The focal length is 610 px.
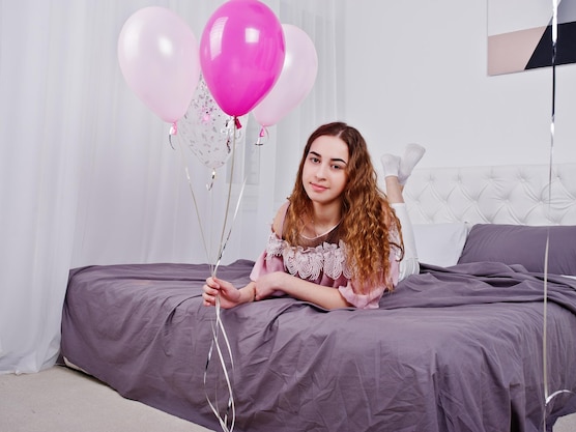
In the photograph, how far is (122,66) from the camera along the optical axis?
2.18 m

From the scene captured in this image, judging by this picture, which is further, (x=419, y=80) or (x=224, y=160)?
(x=419, y=80)

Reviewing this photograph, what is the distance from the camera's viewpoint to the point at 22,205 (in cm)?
259

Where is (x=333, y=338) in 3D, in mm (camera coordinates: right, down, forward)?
(112, 305, 1524)

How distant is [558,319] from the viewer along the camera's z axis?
2.00m

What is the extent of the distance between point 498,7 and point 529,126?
2.34 ft

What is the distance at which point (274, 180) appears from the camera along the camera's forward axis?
3.81m

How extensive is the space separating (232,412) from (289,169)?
238 centimetres

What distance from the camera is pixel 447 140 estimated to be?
3.72m

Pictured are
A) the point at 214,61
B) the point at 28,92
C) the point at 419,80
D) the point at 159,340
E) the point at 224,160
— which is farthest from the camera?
the point at 419,80

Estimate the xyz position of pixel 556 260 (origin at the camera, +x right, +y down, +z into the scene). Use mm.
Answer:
(1232, 204, 2795)

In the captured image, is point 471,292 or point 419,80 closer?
point 471,292

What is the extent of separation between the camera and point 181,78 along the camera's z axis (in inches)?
83.1

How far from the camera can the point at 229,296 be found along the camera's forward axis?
1.82 metres

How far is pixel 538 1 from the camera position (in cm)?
291

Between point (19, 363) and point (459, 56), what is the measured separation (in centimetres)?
291

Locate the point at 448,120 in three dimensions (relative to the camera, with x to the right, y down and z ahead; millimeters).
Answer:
(977, -582, 3725)

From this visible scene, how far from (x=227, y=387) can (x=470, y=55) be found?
2689mm

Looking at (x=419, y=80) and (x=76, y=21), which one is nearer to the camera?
(x=76, y=21)

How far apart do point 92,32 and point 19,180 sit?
773mm

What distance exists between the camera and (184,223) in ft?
10.9

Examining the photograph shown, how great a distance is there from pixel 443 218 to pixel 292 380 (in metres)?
2.31

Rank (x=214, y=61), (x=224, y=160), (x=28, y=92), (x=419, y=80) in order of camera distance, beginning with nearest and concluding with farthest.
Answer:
(x=214, y=61) → (x=28, y=92) → (x=224, y=160) → (x=419, y=80)
